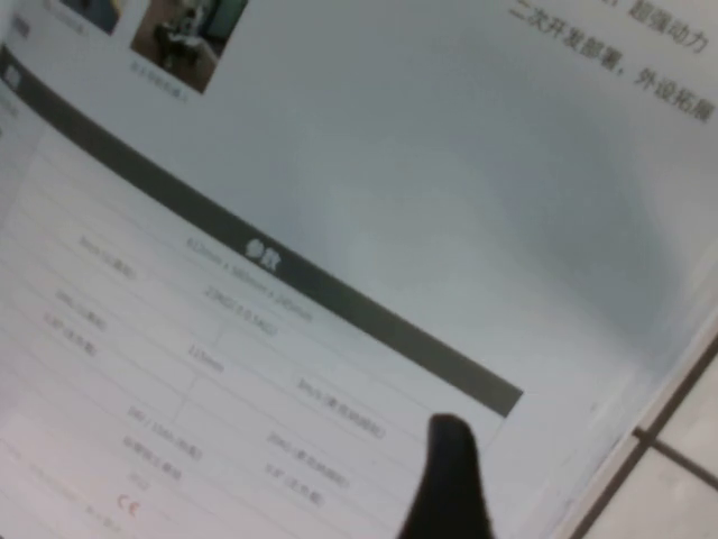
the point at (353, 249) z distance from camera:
0.173 m.
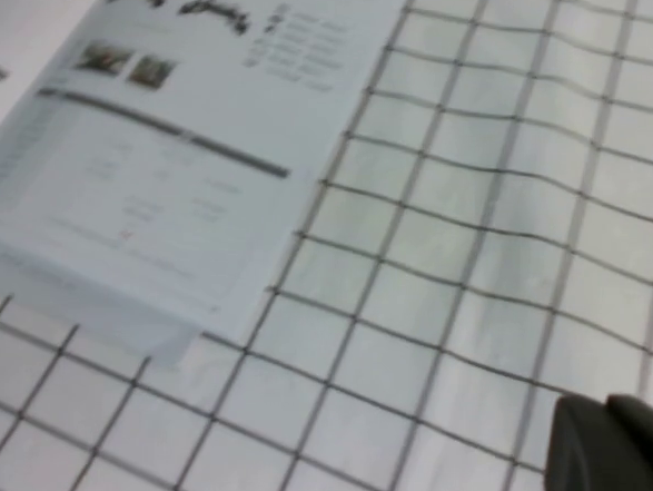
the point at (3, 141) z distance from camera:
0.434 m.
